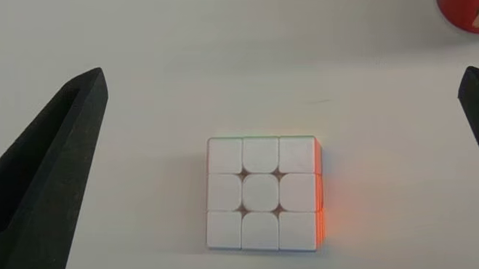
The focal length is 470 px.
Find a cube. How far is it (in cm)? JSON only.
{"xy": [258, 223], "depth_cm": 23.0}
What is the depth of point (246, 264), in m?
0.28
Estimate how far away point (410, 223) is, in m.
0.27
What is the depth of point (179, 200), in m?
0.30
